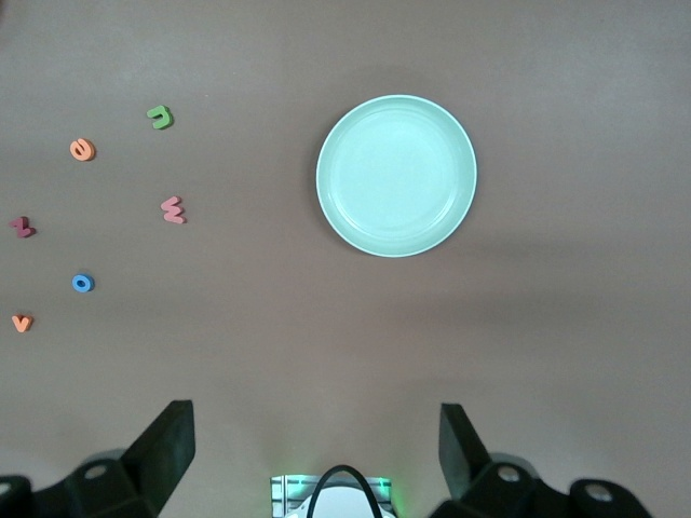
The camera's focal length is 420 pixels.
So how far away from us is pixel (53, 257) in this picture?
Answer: 570 mm
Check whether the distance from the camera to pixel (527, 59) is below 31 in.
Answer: yes
